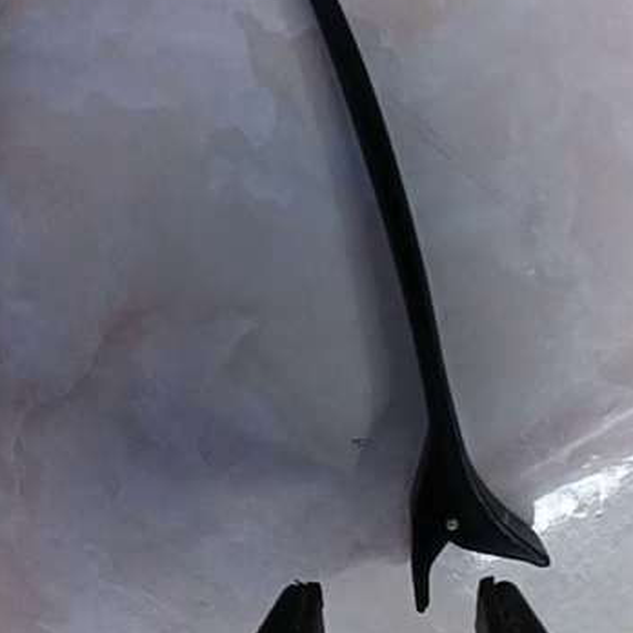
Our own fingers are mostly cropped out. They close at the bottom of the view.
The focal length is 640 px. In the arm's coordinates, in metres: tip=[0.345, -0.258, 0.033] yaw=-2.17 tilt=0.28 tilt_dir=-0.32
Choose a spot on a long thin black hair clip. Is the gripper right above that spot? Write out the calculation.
Long thin black hair clip: at (455, 510)
Spot straight below the gripper: (407, 530)
Offset right in the image ~ 0.010 m
Offset up in the image ~ 0.005 m
Image right, in the arm's axes = (cos(yaw), sin(yaw)) = (cos(-2.17), sin(-2.17)) = (-0.564, -0.826)
Image up, in the arm's axes = (-sin(yaw), cos(yaw)) = (0.826, -0.564)
Move = offset right * image right + offset up * image up = 0.010 * (-0.564, -0.826) + 0.005 * (0.826, -0.564) = (-0.002, -0.011) m
New position = tip + move = (0.345, -0.258) + (-0.002, -0.011) = (0.343, -0.269) m
Length of the move = sqrt((-0.002)**2 + (-0.011)**2) = 0.011 m
Lined up (within 0.02 m)? 0.011 < 0.02, so yes
